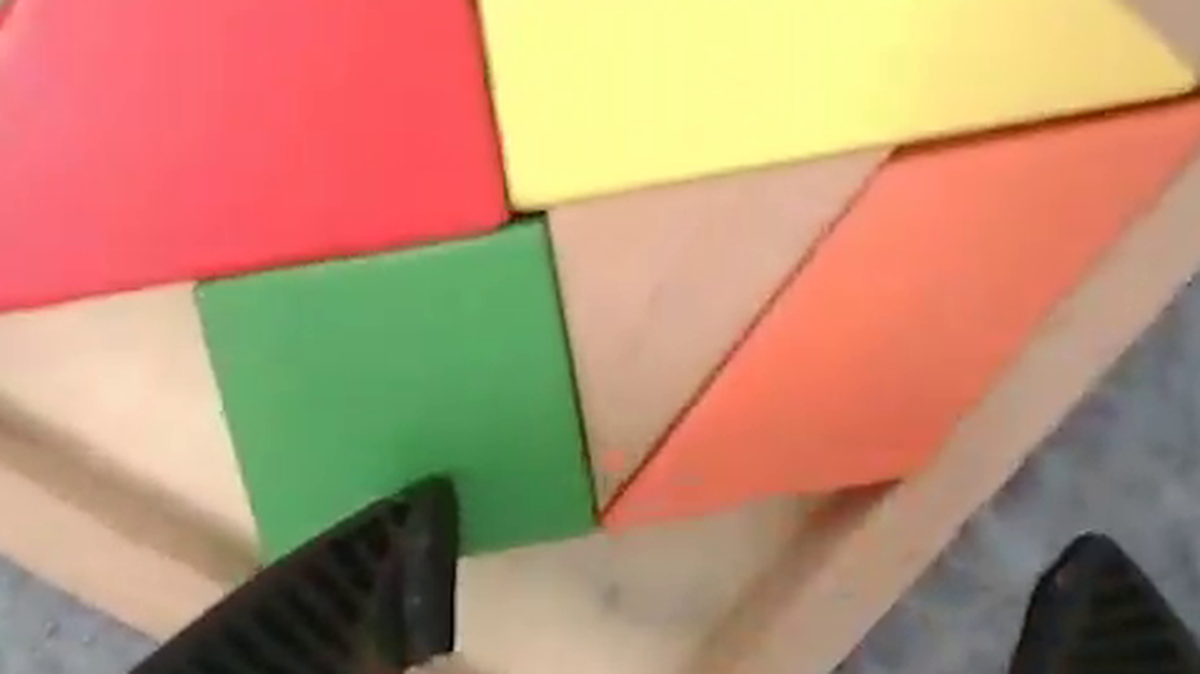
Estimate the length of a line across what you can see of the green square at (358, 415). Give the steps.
Actual size ≈ 3.8 cm
Edges: (233, 441), (572, 373)
Size in the image = √((572 − 233)² + (441 − 373)²) = 346 px
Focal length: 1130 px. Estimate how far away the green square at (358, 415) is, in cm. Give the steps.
Depth = focal length × actual size / size in the image = 1130 × 3.8 / 346 = 12.4 cm
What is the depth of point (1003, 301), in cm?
12.2
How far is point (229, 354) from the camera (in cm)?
12.3
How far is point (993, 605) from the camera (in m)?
0.15
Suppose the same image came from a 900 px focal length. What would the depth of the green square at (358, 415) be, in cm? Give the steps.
Depth = focal length × actual size / size in the image = 900 × 3.8 / 346 = 9.9 cm
